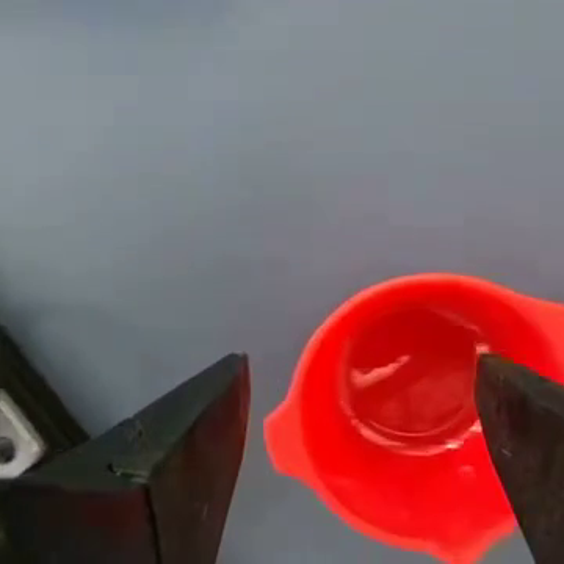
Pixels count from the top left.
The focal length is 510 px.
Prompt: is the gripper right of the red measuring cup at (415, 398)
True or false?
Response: False.

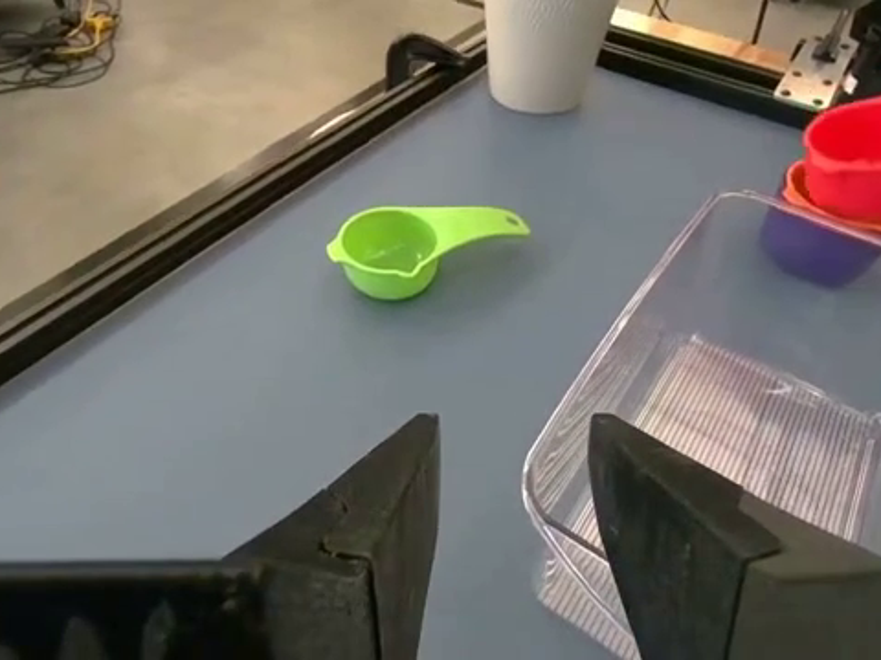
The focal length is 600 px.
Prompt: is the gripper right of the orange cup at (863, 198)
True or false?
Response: False.

